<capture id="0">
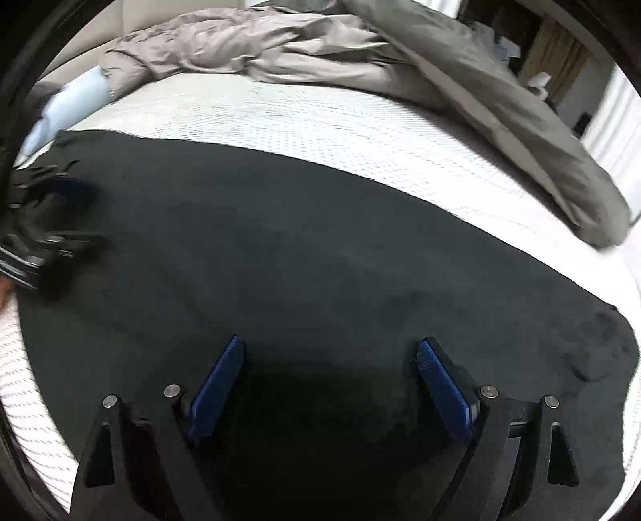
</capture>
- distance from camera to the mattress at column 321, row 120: 28.7 centimetres
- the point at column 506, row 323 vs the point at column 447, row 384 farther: The point at column 506, row 323
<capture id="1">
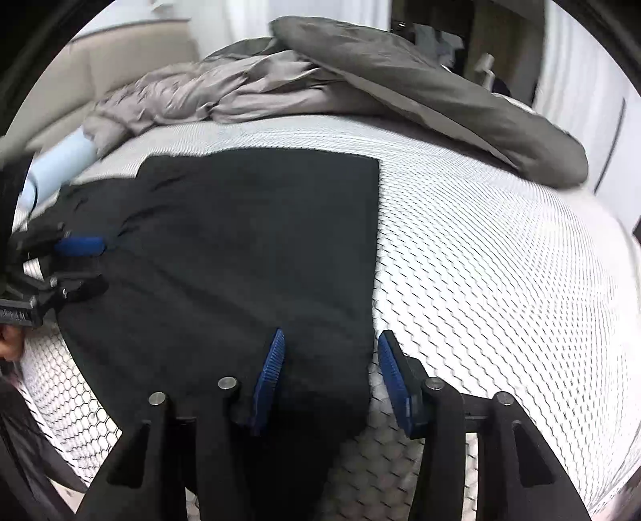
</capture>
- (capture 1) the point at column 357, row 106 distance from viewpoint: 51.2 centimetres
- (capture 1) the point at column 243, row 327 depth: 12.7 centimetres
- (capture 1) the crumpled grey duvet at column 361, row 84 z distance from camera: 43.0 centimetres
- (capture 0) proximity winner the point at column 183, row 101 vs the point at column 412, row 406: The point at column 412, row 406
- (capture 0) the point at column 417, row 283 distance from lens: 14.5 centimetres
